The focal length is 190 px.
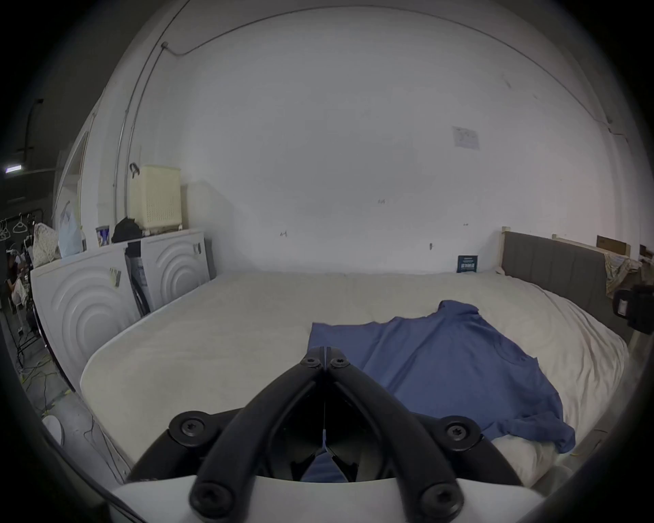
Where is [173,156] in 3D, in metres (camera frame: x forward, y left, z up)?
(1.241, 1.420, 0.979)

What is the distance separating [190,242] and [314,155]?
995 mm

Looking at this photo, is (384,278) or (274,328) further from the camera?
(384,278)

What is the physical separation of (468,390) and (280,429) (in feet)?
1.53

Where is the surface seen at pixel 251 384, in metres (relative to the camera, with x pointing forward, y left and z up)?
(0.359, 0.171, -0.274)

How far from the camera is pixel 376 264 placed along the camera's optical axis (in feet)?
4.05

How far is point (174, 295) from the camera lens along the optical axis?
918 mm

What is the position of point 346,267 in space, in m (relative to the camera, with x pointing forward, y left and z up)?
(1.264, -0.124, -0.034)

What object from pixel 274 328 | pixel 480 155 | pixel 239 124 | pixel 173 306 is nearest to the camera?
pixel 274 328

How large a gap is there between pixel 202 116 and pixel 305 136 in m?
1.03

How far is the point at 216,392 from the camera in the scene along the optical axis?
0.32 meters

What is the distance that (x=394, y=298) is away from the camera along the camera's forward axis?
2.598 feet

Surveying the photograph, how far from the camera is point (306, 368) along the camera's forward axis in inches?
3.26

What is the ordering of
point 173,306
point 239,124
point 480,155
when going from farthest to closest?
point 239,124
point 480,155
point 173,306

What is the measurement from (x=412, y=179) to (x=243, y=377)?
4.270 ft

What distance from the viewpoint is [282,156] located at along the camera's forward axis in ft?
3.79

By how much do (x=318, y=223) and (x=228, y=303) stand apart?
736 mm

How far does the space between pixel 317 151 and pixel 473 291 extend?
1.22m

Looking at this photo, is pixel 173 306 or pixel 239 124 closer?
pixel 173 306

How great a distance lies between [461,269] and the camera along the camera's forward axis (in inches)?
45.60

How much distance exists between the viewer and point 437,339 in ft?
1.60

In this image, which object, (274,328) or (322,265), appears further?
(322,265)

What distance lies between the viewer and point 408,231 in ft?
3.81
